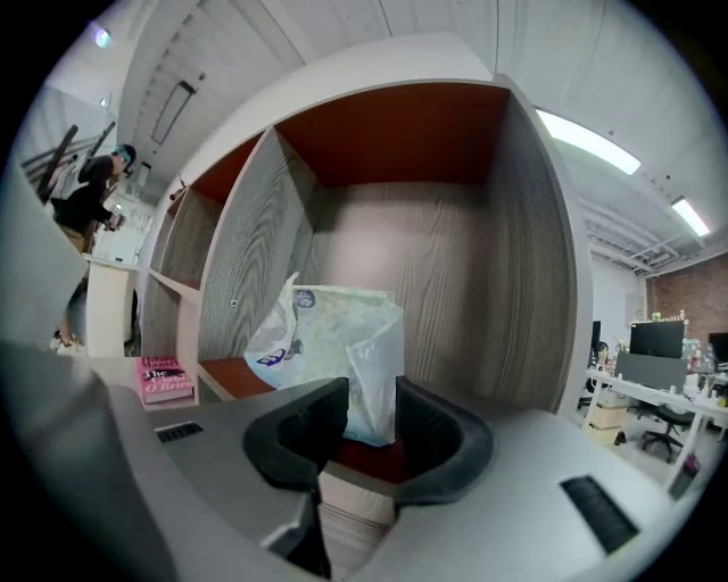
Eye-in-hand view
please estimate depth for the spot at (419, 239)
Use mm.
207 mm
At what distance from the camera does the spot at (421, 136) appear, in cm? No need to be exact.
15 cm
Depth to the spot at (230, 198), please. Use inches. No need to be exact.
5 in
